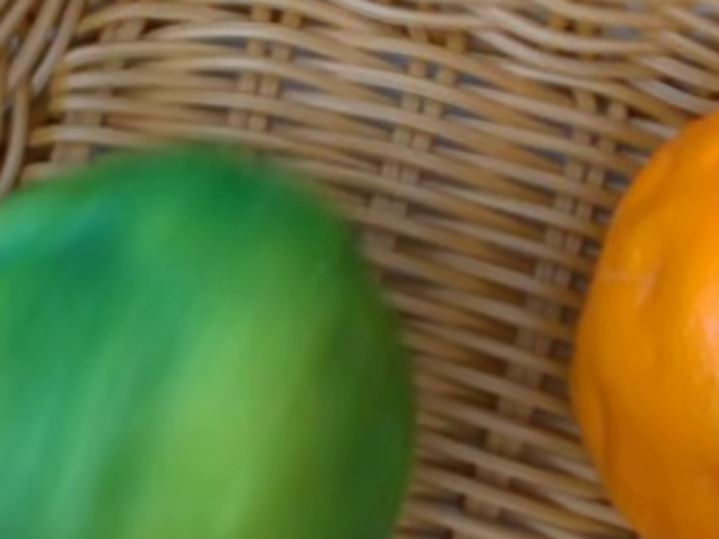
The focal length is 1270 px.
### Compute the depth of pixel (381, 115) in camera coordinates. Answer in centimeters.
20.3cm

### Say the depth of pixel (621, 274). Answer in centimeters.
17.6cm

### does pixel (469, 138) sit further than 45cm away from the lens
nope

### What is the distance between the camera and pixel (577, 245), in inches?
8.0in

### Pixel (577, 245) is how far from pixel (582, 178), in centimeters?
1.1cm

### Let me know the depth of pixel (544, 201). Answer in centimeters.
20.5cm

